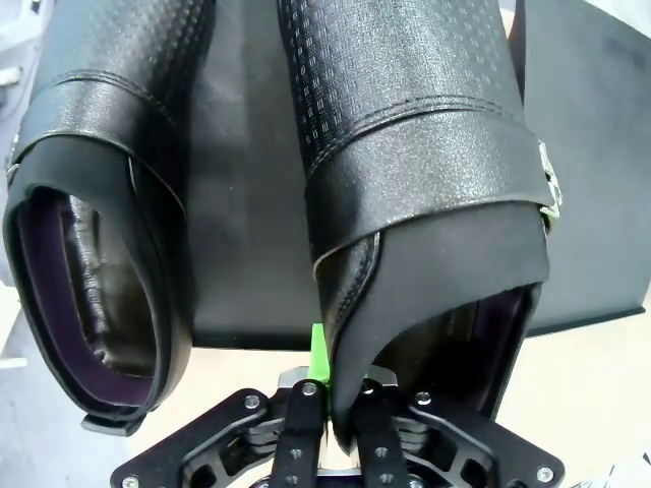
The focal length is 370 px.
distance from camera to the surface at (278,146): 0.18 metres
nearer of the surface at (435,189) and the surface at (191,404): the surface at (435,189)
farther object (the surface at (577,317) | the surface at (256,262)): the surface at (577,317)
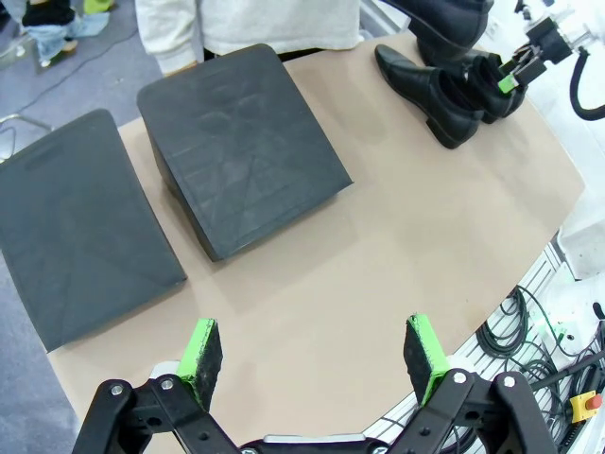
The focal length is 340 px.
distance from camera to the surface at (319,419): 0.42 metres
nearer of the surface at (571,367) and the surface at (45,61): the surface at (571,367)
farther object (the surface at (106,395) | the surface at (25,110)): the surface at (25,110)
